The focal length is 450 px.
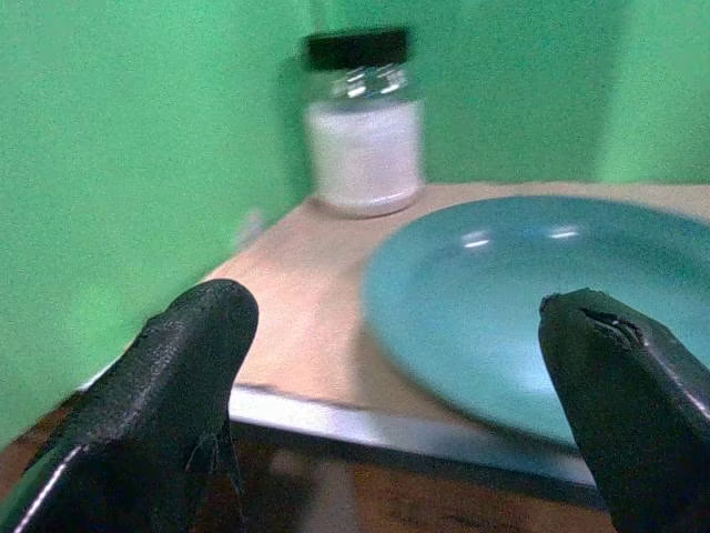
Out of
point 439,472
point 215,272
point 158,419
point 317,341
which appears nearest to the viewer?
point 158,419

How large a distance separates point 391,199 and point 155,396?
0.369 metres

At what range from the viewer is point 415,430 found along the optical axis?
0.223 meters

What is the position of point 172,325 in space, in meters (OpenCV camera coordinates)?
(-0.031, 0.010, 0.076)

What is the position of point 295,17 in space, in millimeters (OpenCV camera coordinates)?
(-59, -229, 416)

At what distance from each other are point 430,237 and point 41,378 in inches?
9.78

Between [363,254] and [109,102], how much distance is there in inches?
7.77

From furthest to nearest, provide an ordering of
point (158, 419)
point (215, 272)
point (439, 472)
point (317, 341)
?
point (215, 272) > point (317, 341) > point (439, 472) > point (158, 419)

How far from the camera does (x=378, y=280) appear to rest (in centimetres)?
28.0

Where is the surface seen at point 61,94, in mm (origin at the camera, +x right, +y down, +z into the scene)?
(-151, -87, 229)

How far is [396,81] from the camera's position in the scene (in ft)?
1.259

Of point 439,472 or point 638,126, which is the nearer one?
point 439,472

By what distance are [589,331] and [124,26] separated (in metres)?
0.292

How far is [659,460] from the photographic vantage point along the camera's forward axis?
64 millimetres

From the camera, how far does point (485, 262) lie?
0.318m

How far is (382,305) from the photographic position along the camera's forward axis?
0.261 metres

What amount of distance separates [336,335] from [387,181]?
0.599 ft

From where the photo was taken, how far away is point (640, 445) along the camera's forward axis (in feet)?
0.220

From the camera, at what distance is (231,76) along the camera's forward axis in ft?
1.140

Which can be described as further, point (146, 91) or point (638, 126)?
point (638, 126)

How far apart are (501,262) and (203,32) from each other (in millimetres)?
264

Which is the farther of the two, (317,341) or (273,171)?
(273,171)

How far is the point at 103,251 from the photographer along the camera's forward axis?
261 mm
